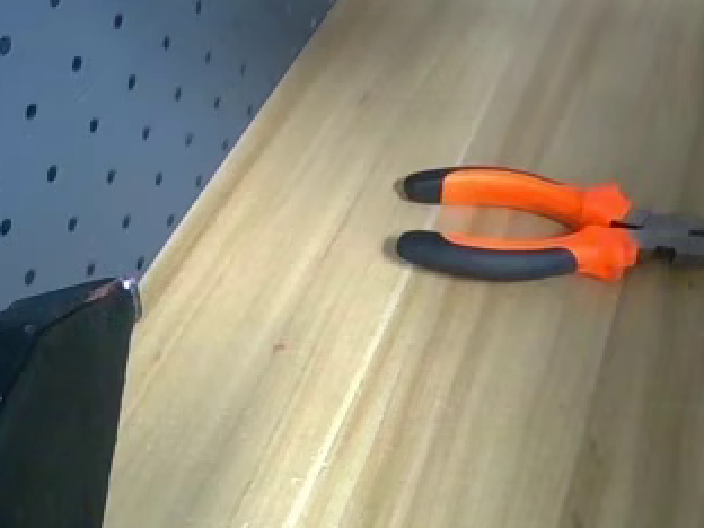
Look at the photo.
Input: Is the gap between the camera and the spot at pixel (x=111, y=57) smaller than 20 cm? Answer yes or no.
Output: No
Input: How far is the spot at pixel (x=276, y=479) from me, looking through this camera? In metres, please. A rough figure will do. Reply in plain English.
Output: The spot at pixel (x=276, y=479) lies at roughly 0.30 m from the camera.
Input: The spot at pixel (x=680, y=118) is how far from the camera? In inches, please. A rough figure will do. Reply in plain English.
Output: The distance from the camera to the spot at pixel (x=680, y=118) is 16 in.
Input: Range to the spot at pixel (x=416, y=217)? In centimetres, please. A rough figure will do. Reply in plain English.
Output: The spot at pixel (x=416, y=217) lies at roughly 37 cm from the camera.
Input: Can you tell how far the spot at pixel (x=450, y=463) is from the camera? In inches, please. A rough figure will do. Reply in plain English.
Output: The spot at pixel (x=450, y=463) has a depth from the camera of 12 in.
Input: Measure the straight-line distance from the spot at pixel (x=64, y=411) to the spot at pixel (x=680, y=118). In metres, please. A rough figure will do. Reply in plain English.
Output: The spot at pixel (x=680, y=118) lies at a distance from the spot at pixel (x=64, y=411) of about 0.37 m.
